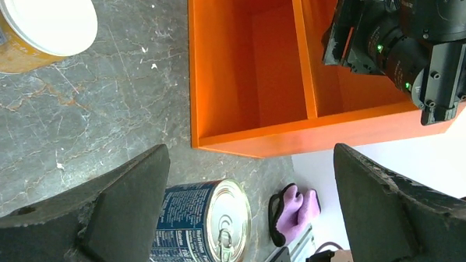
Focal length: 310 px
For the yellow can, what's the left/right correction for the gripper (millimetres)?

140 left

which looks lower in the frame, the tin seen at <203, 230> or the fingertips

the tin seen at <203, 230>

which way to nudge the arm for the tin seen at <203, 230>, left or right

left

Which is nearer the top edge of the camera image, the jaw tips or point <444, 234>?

the jaw tips

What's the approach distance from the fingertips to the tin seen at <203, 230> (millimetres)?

6

